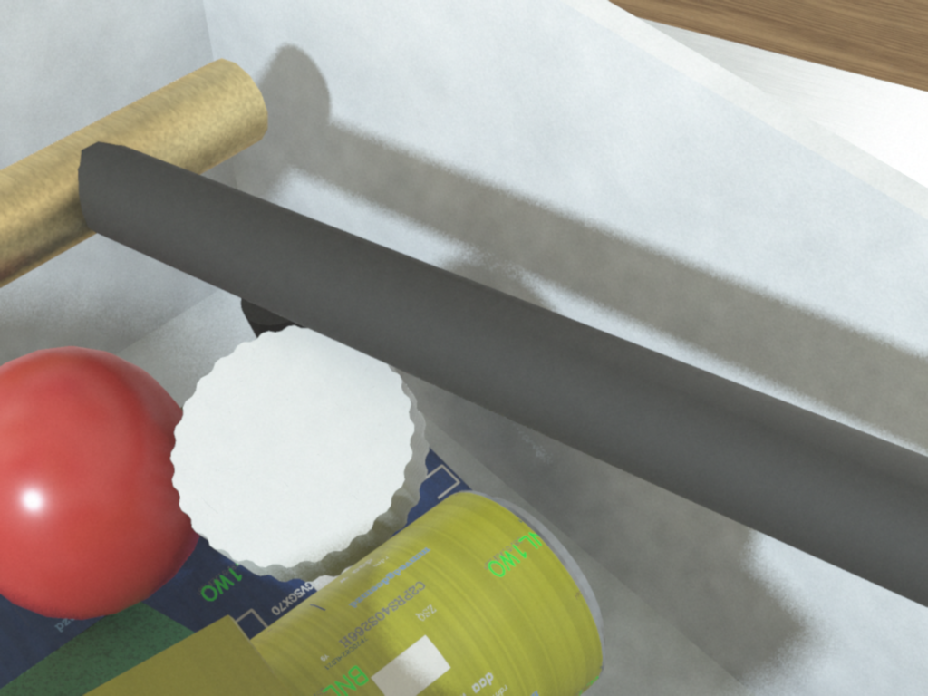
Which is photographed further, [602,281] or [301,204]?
[301,204]

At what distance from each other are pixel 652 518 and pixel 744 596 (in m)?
0.038

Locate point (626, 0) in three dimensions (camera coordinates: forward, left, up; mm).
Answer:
(1747, -198, 424)

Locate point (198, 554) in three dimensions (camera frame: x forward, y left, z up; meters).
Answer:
(0.415, 0.077, -0.060)

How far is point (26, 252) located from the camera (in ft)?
1.216

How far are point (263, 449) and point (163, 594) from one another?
9.1 cm

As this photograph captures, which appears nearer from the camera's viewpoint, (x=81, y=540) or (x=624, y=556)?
(x=81, y=540)

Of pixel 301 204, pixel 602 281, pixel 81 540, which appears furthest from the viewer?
pixel 301 204

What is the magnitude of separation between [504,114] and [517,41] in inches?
1.07

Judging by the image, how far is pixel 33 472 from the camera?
33.3cm

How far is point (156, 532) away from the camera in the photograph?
0.345 meters

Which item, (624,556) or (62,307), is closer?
(624,556)

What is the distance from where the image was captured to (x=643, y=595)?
1.583ft

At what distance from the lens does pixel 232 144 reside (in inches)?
16.30

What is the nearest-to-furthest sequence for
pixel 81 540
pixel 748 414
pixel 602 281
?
pixel 748 414 < pixel 81 540 < pixel 602 281

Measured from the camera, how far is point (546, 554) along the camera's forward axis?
303 mm

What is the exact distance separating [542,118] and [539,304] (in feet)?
0.233

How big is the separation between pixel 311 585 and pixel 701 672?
0.453 feet

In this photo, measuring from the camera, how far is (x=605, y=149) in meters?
0.364

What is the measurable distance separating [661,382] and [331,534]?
0.091 meters

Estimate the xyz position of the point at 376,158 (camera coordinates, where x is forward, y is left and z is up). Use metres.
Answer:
(0.458, 0.028, 0.061)

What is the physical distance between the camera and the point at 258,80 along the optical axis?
49.2cm

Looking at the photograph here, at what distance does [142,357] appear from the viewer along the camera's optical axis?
560 millimetres
